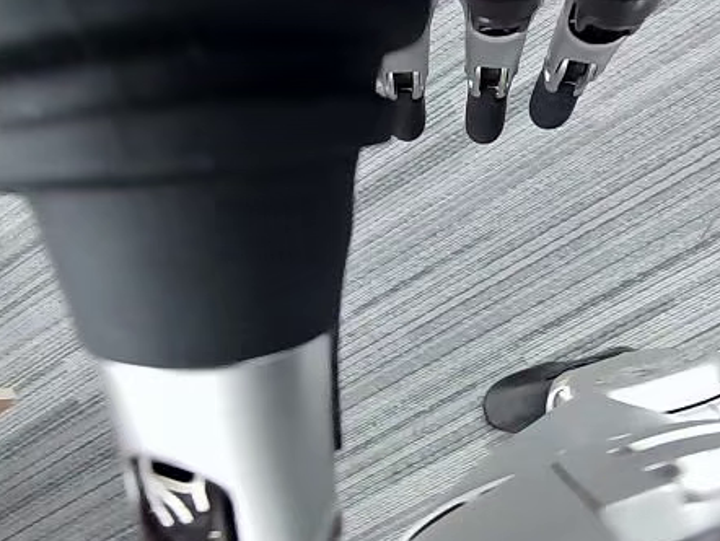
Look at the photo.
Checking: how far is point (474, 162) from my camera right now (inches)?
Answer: 23.9 in
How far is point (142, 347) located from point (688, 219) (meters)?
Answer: 0.610 m
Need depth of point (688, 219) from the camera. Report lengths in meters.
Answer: 0.517 m
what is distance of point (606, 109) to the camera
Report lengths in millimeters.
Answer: 555 mm
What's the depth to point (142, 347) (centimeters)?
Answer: 5.6 cm
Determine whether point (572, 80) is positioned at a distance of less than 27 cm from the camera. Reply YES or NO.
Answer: YES
